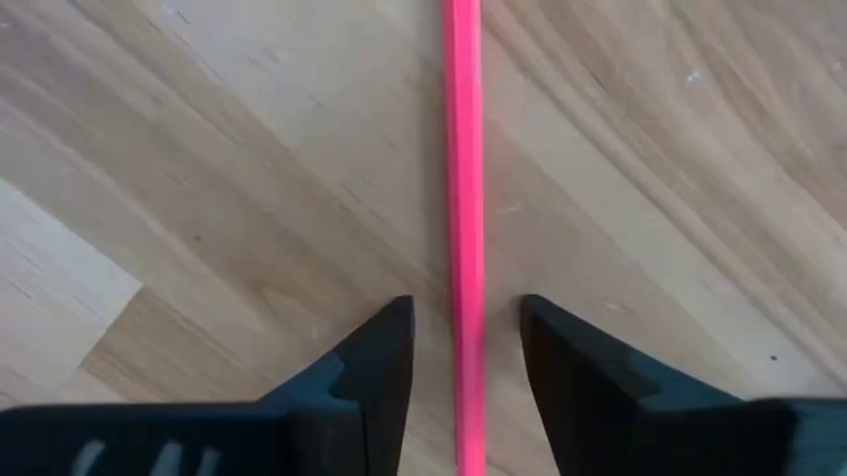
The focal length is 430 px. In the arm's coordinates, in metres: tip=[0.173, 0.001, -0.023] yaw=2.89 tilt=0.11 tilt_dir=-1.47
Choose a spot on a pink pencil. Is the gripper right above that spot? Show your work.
Pink pencil: pixel (463, 198)
Spot straight below the gripper: (473, 311)
Gap right in the image ≈ -0.004 m
Gap up in the image ≈ 0.030 m
Image right, in the arm's axes = (cos(yaw), sin(yaw)) = (cos(2.89), sin(2.89)) = (-0.969, 0.249)
Image up, in the arm's axes = (-sin(yaw), cos(yaw)) = (-0.249, -0.969)
Move = gap right · image right + gap up · image up = -0.004 · (-0.969, 0.249) + 0.030 · (-0.249, -0.969) = (-0.004, -0.030) m
New position = tip + move = (0.173, 0.001) + (-0.004, -0.030) = (0.169, -0.029) m
Distance to move = √((-0.004)² + (-0.030)²) = 0.030 m
Lined up (within 0.02 m)? 0.030 ≥ 0.02, so no
